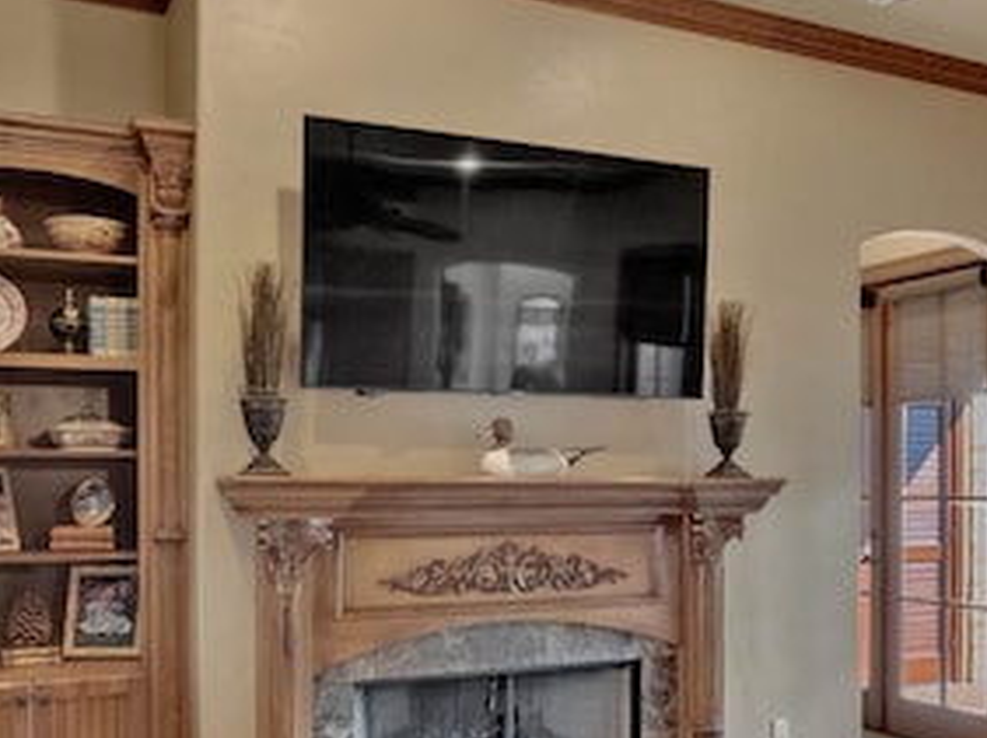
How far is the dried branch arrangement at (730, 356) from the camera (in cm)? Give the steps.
Edges: (728, 300), (728, 410)
Physical size ≈ 39.5 cm
Apparent size = 410 - 300 = 110 px
Focal length ≈ 1190 px
Depth = focal length * physical size / apparent size = 1190 * 39.5 / 110 = 427.3 cm
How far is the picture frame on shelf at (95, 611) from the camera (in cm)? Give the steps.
Edges: (100, 564), (100, 657)
Physical size ≈ 29.7 cm
Apparent size = 657 - 564 = 93 px
Depth = focal length * physical size / apparent size = 1190 * 29.7 / 93 = 380.0 cm
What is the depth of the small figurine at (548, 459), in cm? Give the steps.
Edges: (492, 418), (598, 453)
Physical size ≈ 36.4 cm
Apparent size = sqrt((598 - 492)^2 + (453 - 418)^2) = 112 px
Depth = focal length * physical size / apparent size = 1190 * 36.4 / 112 = 386.8 cm
